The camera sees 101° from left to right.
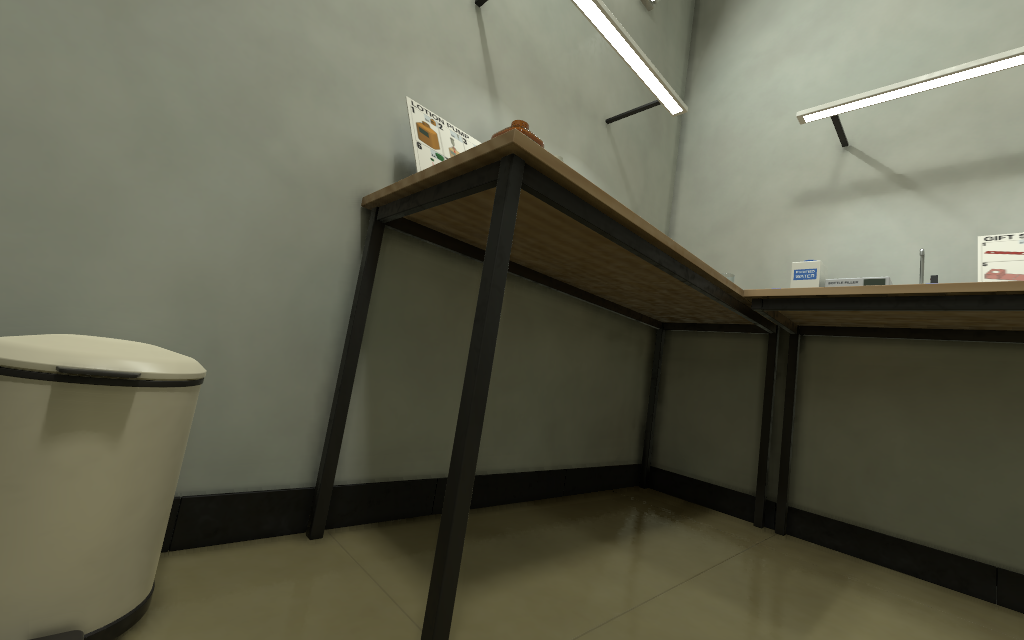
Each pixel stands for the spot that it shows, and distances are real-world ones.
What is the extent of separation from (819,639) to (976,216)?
141.7 cm

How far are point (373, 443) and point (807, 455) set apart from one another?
1.536m

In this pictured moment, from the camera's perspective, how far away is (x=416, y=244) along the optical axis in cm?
115.2

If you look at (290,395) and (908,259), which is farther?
(908,259)

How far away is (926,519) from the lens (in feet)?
4.310

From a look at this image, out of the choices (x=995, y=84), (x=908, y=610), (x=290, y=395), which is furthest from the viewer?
(x=995, y=84)

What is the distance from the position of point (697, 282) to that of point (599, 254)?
0.287 meters

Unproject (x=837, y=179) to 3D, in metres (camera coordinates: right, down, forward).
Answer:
(1.283, -0.554, 1.661)

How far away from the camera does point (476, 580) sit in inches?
34.25

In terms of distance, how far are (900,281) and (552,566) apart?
1.522 metres

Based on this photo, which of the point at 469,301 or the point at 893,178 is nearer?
the point at 469,301

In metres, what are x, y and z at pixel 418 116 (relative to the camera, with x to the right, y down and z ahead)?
(-0.231, -0.502, 1.041)

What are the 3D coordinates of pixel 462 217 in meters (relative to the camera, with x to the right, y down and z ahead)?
(-0.118, -0.245, 1.008)

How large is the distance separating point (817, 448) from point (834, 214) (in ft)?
2.950

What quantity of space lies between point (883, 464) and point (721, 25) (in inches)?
83.97

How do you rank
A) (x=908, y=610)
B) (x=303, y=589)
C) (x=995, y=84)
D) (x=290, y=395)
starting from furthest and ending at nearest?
(x=995, y=84) > (x=908, y=610) > (x=290, y=395) > (x=303, y=589)

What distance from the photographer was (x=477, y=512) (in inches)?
50.17

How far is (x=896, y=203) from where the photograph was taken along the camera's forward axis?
1517 millimetres

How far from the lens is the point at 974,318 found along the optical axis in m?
1.176

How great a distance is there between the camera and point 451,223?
1064 mm

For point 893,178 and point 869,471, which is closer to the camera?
point 869,471

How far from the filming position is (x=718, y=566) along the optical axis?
1144 millimetres

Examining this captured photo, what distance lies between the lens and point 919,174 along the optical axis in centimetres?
148.7
